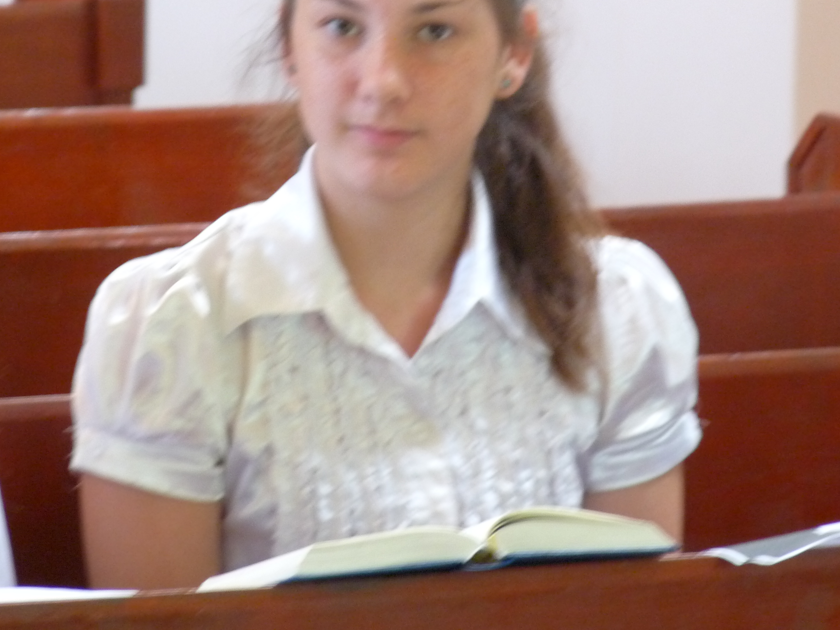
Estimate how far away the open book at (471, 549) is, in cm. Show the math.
Endpoints: (207, 579), (676, 540)
Actual size: about 28.0 cm
Size in the image = sqrt((676 - 207)^2 + (579 - 540)^2) = 471 px
Focal length: about 10610 px
Distance = focal length * actual size / size in the image = 10610 * 28.0 / 471 = 630.7 cm
